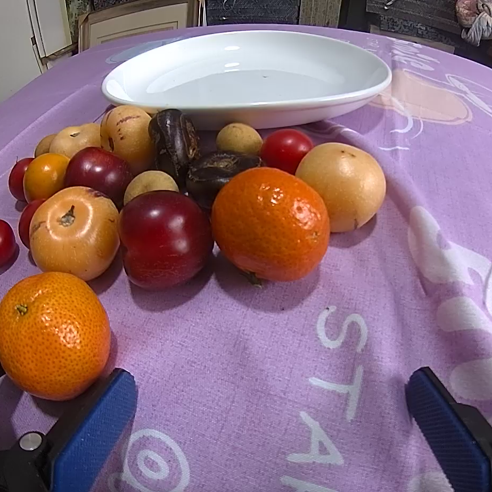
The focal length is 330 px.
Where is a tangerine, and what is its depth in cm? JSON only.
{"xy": [268, 218], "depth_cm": 11.0}
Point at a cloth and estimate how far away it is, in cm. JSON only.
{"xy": [271, 484], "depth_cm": 9.4}
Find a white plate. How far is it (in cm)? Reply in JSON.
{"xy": [262, 78], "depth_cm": 27.2}
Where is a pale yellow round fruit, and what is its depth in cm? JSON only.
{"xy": [345, 174], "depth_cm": 14.1}
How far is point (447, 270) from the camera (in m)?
0.129
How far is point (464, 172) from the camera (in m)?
0.199
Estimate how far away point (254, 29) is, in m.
0.493
